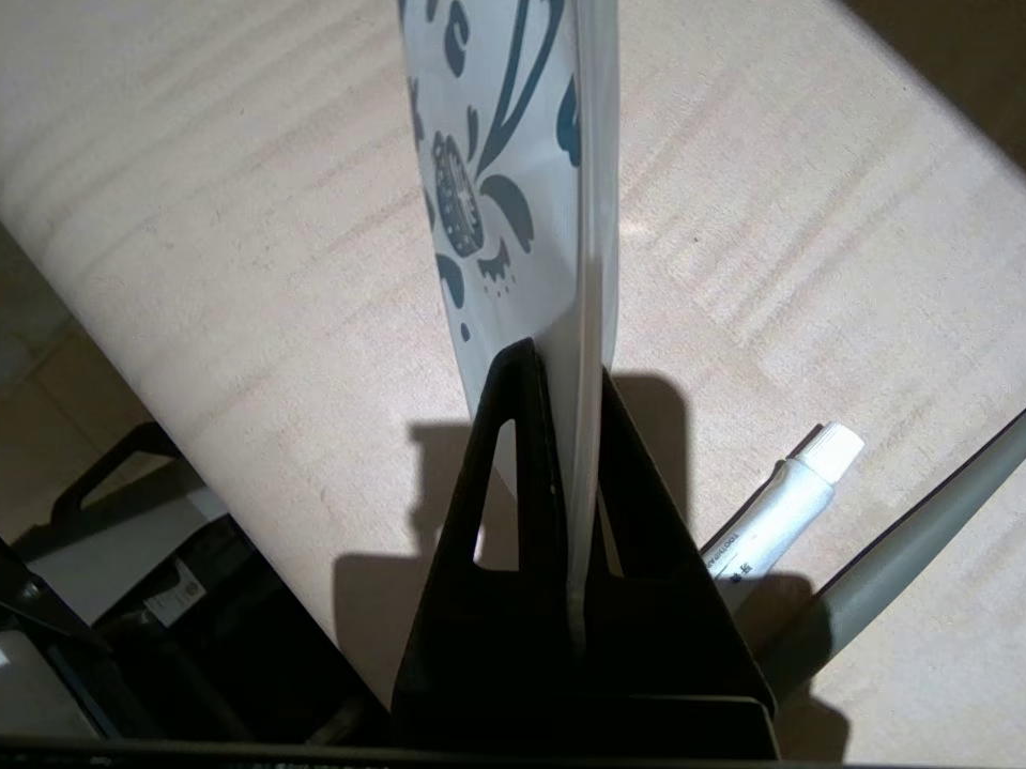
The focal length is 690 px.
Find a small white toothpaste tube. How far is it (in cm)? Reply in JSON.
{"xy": [789, 501], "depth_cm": 15.4}
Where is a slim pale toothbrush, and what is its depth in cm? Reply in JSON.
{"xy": [975, 491], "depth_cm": 15.4}
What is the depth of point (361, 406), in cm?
17.2
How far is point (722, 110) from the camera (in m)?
0.172
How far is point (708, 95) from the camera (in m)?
0.172
